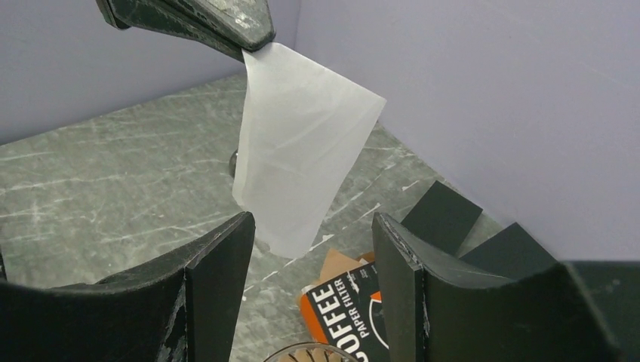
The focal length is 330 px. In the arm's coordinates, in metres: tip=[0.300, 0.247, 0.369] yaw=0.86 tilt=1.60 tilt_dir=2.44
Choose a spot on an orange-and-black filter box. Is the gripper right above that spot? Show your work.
Orange-and-black filter box: pixel (340, 305)
Spot straight below the gripper: (313, 220)
Error right in the picture ≈ 0.055 m
Error up in the picture ≈ 0.077 m (as if seen from straight overhead; perspective puts the point's pixel below the landing spot)
Picture right, in the arm's axes = (cos(yaw), sin(yaw)) = (cos(0.86), sin(0.86)) = (0.652, 0.758)
Picture up, in the arm's axes = (-sin(yaw), cos(yaw)) = (-0.758, 0.652)
Move = error right * picture right + error up * picture up = 0.055 * (0.652, 0.758) + 0.077 * (-0.758, 0.652) = (-0.023, 0.092) m
New position = tip + move = (0.300, 0.247) + (-0.023, 0.092) = (0.277, 0.339) m
Length of the move = sqrt((-0.023)^2 + 0.092^2) = 0.095 m
Lined up (within 0.02 m)? 0.095 >= 0.02, so no
